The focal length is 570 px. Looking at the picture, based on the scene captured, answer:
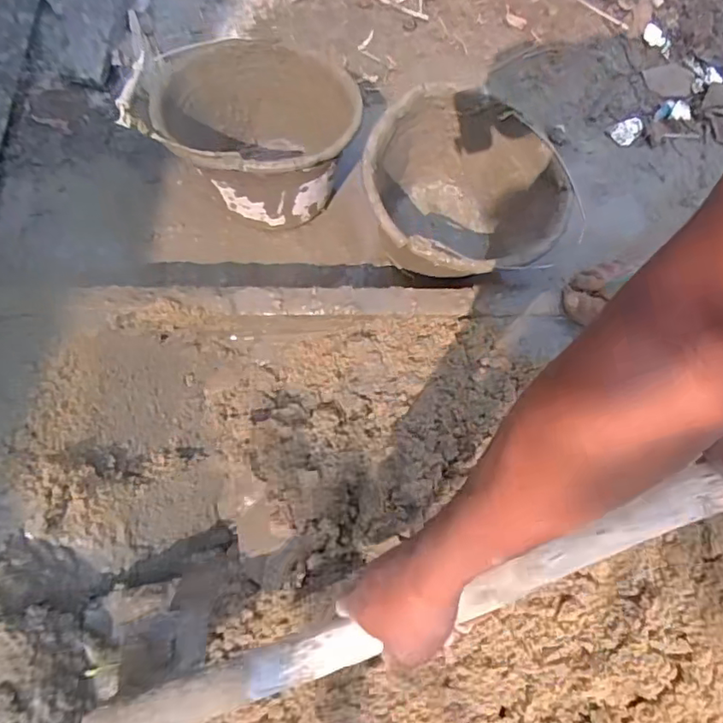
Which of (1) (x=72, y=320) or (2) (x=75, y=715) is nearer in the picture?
(2) (x=75, y=715)

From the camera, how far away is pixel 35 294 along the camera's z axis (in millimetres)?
819

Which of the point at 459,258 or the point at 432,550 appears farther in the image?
the point at 459,258

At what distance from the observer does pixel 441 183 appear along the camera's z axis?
968mm

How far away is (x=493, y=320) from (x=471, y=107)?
1.121ft

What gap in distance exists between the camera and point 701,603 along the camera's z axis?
0.655m

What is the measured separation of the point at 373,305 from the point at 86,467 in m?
0.426

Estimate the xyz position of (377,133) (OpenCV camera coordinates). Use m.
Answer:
(0.024, -0.322, 0.775)

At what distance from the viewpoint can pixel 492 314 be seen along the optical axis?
0.791 m

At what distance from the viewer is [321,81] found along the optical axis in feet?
3.016

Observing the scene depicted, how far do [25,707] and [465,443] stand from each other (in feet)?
1.743

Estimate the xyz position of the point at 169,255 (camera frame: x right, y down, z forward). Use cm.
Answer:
(-31.9, -18.0, 97.0)

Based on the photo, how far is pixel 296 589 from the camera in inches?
26.74

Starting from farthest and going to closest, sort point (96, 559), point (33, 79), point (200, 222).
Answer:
point (33, 79) > point (200, 222) > point (96, 559)

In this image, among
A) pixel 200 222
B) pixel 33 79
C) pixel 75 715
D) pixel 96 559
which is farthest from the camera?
pixel 33 79

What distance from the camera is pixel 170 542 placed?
2.700 ft

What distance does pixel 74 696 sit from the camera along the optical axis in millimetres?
676

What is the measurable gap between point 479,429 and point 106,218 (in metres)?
0.739

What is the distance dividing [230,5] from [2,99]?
0.459 m

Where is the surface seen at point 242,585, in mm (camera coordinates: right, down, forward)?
(-138, 263, 712)

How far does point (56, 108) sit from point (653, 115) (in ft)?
3.792

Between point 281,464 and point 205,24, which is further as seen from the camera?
point 205,24

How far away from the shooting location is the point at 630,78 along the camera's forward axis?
1091 millimetres
